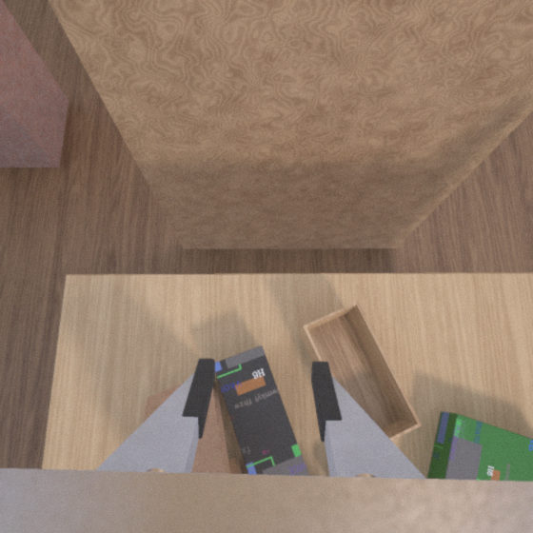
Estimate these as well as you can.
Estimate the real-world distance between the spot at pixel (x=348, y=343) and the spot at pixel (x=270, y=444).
~15.6 centimetres
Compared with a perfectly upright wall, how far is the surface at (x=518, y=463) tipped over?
~90°
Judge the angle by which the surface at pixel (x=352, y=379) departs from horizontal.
~0°
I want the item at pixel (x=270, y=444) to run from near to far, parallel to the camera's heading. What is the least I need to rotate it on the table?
~24°
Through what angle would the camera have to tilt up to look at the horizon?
~74°
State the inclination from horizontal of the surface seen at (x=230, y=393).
~0°
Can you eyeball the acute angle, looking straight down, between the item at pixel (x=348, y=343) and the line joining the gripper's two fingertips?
~64°
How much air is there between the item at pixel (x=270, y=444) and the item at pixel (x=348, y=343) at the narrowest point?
~5.0 centimetres
